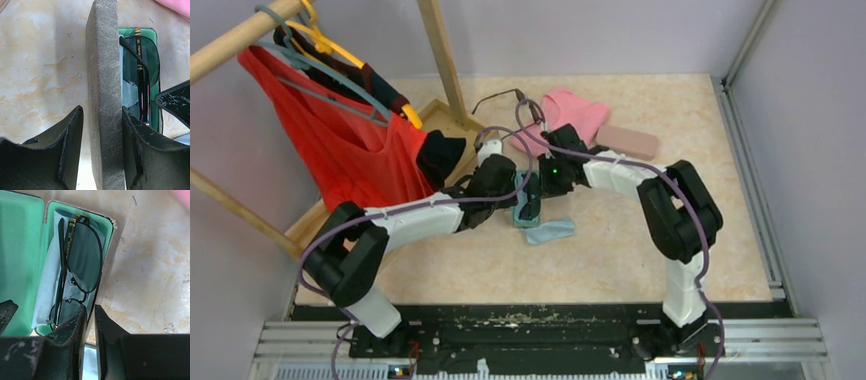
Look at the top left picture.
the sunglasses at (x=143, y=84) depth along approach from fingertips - 38 mm.
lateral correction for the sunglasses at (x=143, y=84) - Right.
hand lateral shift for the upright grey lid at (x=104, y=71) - Right: 2 mm.
